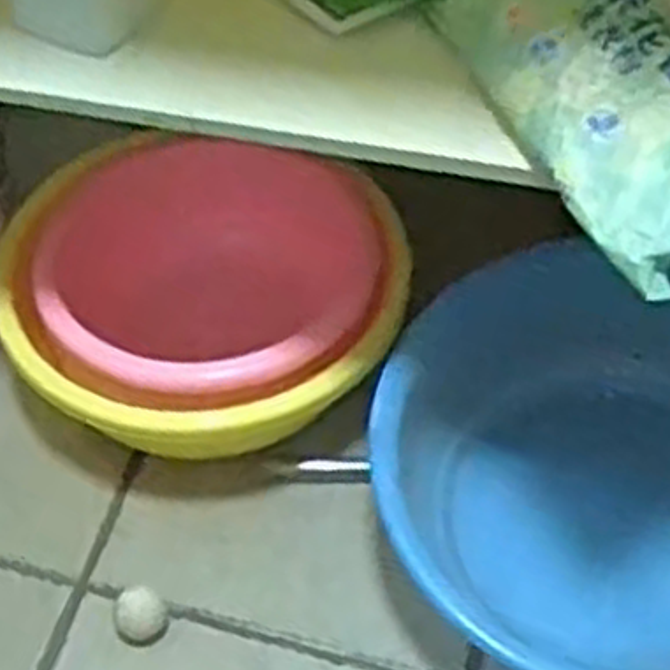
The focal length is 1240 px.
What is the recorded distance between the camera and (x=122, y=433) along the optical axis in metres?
0.965

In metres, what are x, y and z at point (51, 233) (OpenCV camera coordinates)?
(-0.244, -0.088, 1.058)

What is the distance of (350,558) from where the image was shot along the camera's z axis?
967 mm

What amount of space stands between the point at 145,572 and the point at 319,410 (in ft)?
0.614

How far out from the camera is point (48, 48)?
2.527 feet

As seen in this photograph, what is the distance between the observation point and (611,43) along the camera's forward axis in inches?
26.85

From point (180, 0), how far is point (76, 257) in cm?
35.4

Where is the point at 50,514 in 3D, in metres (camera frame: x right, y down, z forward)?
(-0.231, 0.146, 0.985)

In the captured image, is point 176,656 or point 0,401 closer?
point 176,656

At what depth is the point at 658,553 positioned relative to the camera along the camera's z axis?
943 millimetres

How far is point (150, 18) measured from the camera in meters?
0.771

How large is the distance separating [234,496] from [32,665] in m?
0.212

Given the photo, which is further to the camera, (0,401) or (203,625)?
(0,401)

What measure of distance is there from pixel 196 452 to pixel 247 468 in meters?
0.057

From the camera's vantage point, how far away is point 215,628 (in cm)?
91.7

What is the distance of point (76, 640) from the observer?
90.9 cm

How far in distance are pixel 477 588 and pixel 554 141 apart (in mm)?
350

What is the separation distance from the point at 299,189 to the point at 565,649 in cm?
52.8

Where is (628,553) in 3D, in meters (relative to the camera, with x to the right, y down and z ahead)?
(0.216, 0.163, 0.944)

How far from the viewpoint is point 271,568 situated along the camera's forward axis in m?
0.959
